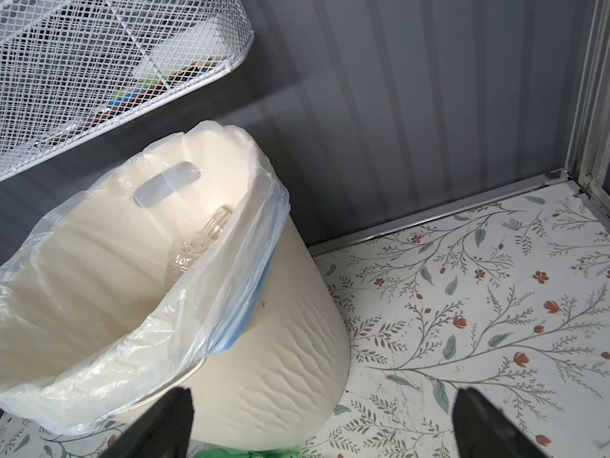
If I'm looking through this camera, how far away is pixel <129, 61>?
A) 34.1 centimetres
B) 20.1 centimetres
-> A) 34.1 centimetres
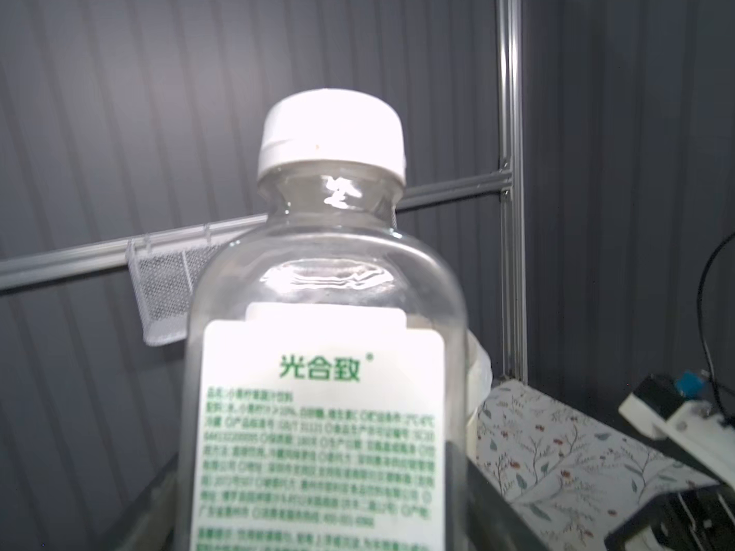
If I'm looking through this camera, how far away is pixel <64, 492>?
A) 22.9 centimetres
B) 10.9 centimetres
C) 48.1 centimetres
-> C) 48.1 centimetres
